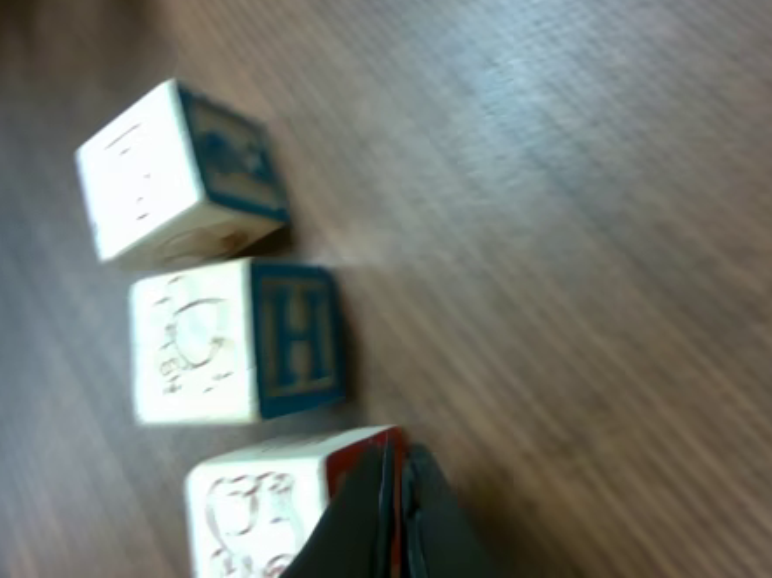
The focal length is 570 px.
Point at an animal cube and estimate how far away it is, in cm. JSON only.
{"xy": [182, 187], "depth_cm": 11.1}
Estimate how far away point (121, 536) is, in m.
0.153
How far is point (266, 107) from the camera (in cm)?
14.2
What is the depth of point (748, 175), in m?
0.094
